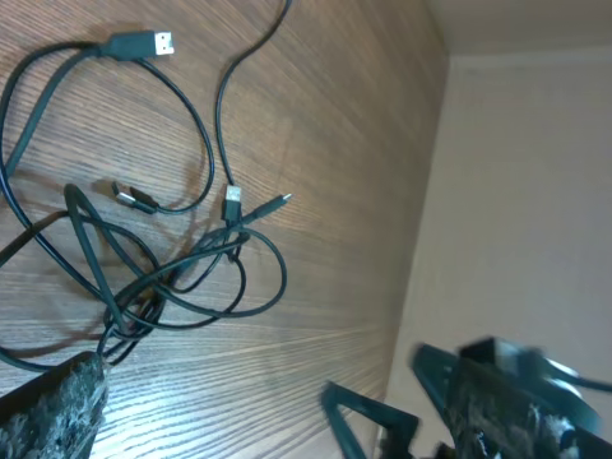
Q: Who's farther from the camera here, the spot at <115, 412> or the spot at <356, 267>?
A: the spot at <356, 267>
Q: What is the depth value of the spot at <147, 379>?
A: ~11.2 inches
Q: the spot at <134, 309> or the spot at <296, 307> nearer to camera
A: the spot at <134, 309>
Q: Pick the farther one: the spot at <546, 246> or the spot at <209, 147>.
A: the spot at <546, 246>
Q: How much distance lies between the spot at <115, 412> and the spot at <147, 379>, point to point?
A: ~1.1 inches
